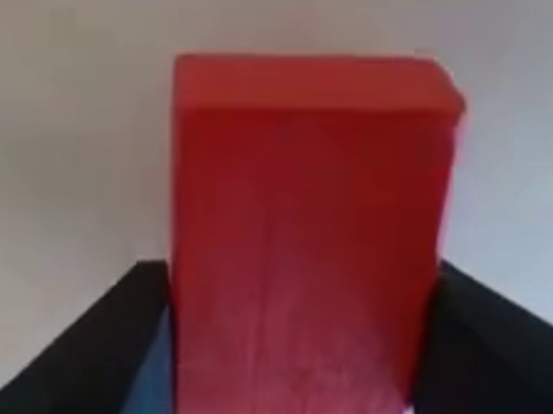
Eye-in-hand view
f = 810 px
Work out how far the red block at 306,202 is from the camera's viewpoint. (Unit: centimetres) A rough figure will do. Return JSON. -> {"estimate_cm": 8}
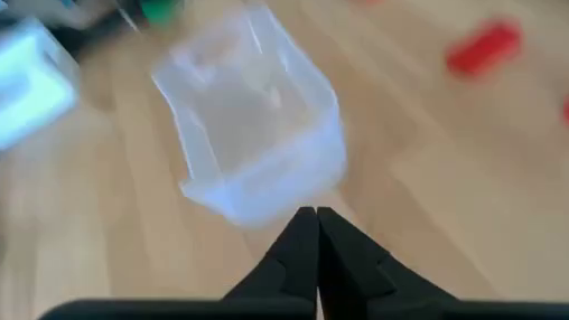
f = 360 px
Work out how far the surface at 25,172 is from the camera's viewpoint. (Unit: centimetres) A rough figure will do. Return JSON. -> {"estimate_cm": 49}
